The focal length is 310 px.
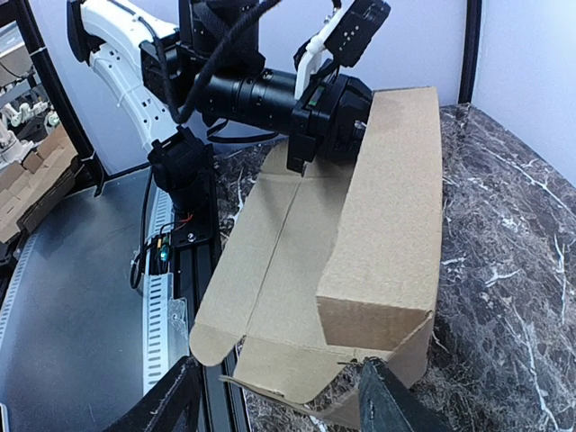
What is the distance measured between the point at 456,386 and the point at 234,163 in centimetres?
55.7

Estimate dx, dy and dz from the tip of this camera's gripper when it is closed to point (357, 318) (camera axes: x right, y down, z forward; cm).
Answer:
(3.2, -1.0, 2.9)

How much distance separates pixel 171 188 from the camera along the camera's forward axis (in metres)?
0.48

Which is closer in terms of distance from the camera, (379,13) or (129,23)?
(379,13)

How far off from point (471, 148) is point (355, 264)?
1.960ft

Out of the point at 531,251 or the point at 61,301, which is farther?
the point at 61,301

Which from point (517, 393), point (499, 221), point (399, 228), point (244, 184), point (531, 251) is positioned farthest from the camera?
point (244, 184)

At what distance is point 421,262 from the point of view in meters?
0.12

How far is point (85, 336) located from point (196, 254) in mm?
225

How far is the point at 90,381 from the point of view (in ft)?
1.08

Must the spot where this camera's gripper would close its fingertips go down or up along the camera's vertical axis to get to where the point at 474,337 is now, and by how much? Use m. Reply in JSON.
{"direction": "down", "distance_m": 0.094}

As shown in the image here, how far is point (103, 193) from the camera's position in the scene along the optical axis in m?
0.64

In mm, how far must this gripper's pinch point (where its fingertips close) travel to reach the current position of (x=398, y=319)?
52

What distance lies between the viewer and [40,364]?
34.7 centimetres

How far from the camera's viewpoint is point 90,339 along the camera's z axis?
14.81 inches

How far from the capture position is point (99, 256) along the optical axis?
0.50 meters

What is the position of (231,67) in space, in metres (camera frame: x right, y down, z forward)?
(-0.042, -0.130, 0.246)

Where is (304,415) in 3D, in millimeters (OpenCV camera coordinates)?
(27, 213, 284)

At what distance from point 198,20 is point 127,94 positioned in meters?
0.24

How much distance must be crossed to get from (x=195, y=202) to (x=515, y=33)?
2.626ft

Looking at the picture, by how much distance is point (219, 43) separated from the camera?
0.23m

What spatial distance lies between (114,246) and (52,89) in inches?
14.59

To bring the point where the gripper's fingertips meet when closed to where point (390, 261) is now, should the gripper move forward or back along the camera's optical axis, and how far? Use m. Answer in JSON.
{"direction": "forward", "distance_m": 0.030}

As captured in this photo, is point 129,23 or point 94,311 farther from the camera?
point 94,311

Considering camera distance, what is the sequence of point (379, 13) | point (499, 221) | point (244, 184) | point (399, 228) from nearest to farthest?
point (399, 228) < point (379, 13) < point (499, 221) < point (244, 184)

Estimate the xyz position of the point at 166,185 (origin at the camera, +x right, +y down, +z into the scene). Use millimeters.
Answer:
(-178, -49, 460)

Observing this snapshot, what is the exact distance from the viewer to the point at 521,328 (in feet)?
0.96
